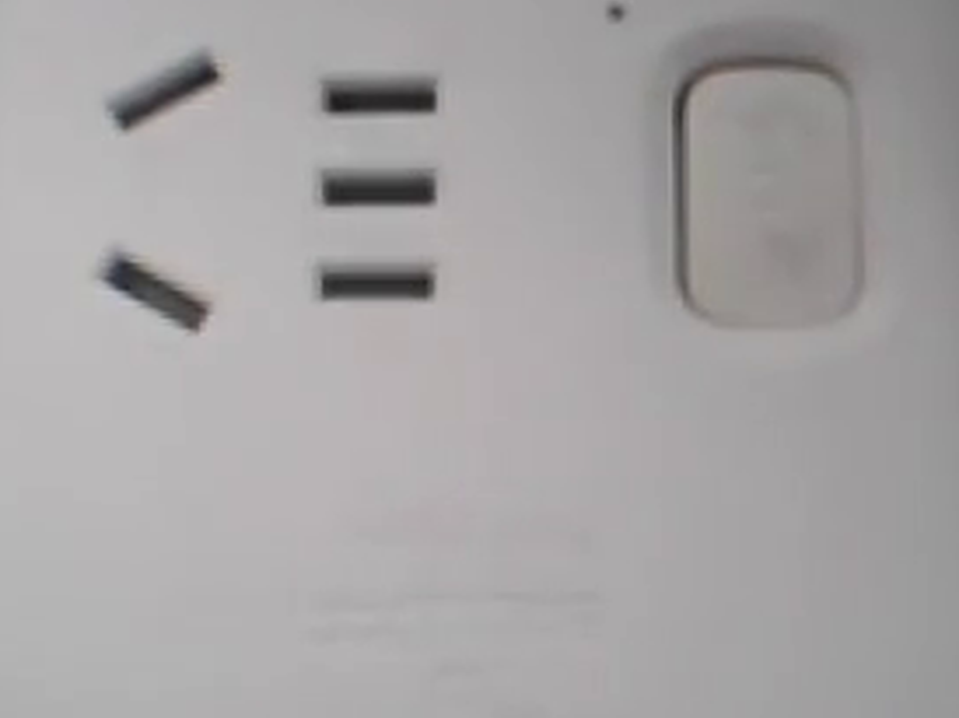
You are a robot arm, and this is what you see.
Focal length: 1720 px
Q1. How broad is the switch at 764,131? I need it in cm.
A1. 1.1cm

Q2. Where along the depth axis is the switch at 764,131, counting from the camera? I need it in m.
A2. 0.111m

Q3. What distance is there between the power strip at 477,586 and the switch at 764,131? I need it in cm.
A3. 3.4cm

